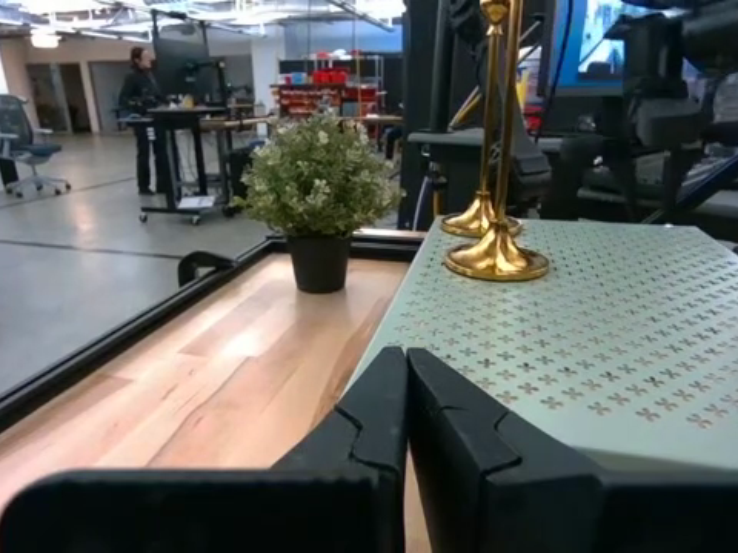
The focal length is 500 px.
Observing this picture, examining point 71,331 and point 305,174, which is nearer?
point 305,174

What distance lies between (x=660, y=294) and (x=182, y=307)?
48.7 cm

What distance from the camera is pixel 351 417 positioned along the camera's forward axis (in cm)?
7.2

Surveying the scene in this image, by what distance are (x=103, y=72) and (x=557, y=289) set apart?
5343mm

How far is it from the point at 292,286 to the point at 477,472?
0.573 metres

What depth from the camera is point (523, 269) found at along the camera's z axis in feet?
1.005

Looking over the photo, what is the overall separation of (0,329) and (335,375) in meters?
2.366

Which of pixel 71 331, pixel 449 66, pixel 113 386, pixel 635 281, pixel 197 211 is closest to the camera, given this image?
pixel 635 281

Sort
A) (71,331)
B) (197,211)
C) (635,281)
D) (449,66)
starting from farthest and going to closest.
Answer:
(197,211), (71,331), (449,66), (635,281)

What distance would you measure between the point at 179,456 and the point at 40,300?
100.96 inches

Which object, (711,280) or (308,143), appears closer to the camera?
(711,280)

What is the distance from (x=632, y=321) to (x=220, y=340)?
15.36 inches

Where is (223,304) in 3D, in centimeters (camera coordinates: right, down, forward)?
(-17.2, 3.4, 58.7)

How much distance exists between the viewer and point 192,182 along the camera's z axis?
12.531ft

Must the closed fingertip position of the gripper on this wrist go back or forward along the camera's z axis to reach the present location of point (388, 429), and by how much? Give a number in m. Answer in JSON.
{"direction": "back", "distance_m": 0.041}

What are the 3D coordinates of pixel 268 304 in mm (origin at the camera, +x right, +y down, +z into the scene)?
(-118, 33, 582)

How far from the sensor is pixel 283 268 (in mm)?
683

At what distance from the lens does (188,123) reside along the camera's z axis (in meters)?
3.450

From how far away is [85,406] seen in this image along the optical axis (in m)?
0.412

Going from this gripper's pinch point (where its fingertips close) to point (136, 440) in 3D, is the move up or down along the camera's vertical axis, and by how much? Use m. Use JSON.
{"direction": "down", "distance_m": 0.104}

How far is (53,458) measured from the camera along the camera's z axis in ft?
1.145

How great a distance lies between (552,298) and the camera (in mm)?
281

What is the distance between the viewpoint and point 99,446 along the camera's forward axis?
0.363 metres

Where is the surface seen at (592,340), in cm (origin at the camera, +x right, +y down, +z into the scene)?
(10.7, 3.0, 23.8)

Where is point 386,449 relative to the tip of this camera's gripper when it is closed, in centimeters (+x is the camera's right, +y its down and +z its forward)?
(-0.6, 0.2, -4.7)

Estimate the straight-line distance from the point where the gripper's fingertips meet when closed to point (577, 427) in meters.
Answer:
0.105

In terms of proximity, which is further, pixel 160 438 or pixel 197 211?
pixel 197 211
